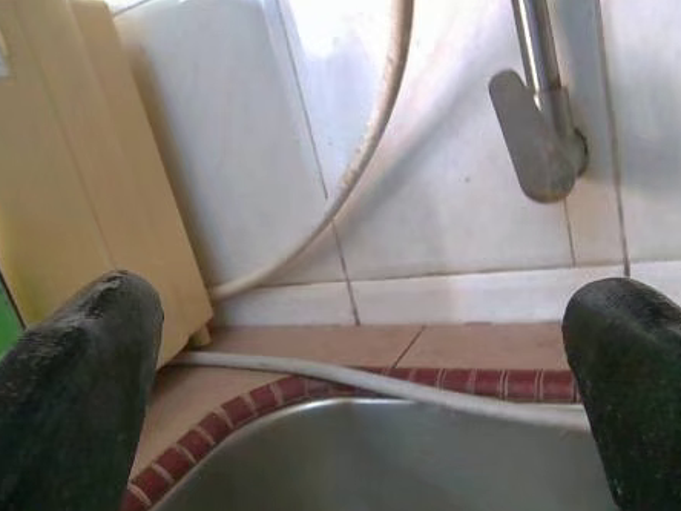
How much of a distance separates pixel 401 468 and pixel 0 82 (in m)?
0.33

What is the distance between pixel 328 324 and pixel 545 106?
0.767 feet

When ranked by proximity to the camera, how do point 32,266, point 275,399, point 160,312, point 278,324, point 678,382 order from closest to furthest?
1. point 678,382
2. point 160,312
3. point 32,266
4. point 275,399
5. point 278,324

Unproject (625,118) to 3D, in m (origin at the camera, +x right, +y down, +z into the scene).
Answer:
(0.152, -0.073, 0.340)

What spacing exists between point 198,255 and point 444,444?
260 mm

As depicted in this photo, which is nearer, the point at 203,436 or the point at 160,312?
the point at 160,312

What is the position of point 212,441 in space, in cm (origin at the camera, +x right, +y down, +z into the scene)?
(-7.8, 11.3, 36.8)

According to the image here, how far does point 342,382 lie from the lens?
38.4 centimetres

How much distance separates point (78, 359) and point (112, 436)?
0.041 ft

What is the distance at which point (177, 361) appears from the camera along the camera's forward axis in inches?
18.12

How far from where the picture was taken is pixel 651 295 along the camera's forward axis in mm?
91

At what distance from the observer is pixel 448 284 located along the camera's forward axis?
42.0cm

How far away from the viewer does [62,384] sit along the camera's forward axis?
65 mm

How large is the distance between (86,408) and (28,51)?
1.180 feet

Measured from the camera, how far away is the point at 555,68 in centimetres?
32.1

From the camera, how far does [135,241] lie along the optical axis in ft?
1.38

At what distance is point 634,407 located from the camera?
83mm

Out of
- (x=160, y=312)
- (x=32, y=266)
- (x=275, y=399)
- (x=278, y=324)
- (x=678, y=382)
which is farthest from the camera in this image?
(x=278, y=324)

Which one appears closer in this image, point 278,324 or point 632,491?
point 632,491

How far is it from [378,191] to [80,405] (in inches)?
14.29

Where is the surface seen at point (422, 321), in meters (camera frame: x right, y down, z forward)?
(0.057, 0.047, 0.438)

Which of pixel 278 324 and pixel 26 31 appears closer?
pixel 26 31

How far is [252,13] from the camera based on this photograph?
0.42 meters
